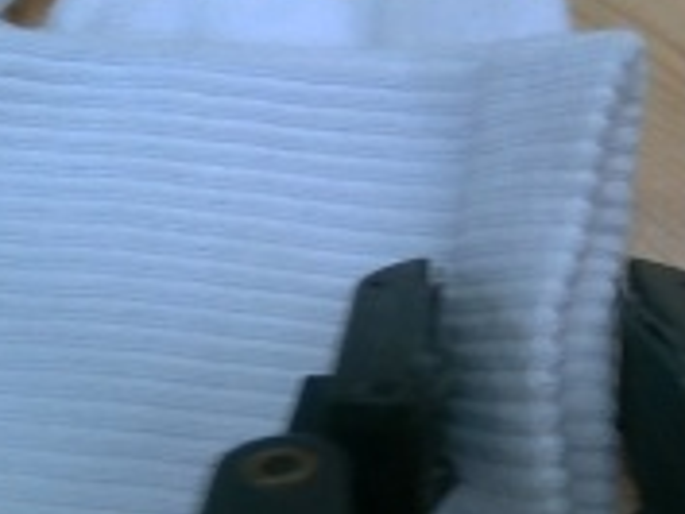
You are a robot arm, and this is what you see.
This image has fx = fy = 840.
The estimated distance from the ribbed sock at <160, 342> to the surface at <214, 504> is 58 mm.
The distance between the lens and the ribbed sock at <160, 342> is 120 mm.
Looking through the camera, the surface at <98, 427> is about 119 mm away.
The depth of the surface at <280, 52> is 123 mm.
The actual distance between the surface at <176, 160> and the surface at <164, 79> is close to 13 mm.
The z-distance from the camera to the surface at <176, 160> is 127 mm.
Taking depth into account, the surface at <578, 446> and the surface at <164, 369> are 57 mm apart.
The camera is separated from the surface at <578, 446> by 83 mm.
